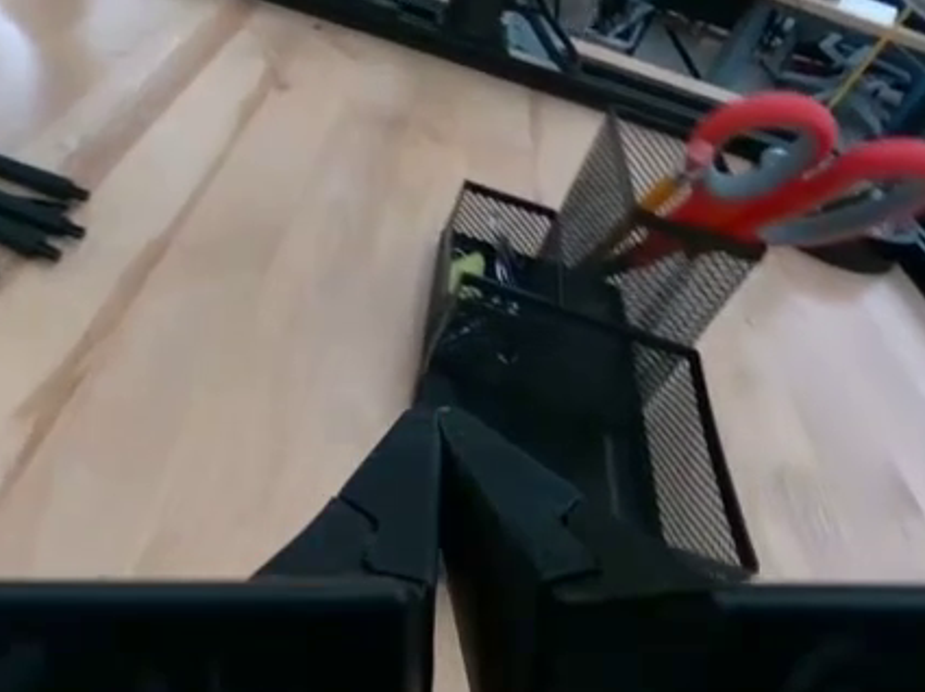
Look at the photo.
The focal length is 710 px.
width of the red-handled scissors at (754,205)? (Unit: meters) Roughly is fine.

Roughly 0.07 meters.

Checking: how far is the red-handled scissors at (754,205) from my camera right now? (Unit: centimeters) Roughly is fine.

Roughly 23 centimeters.

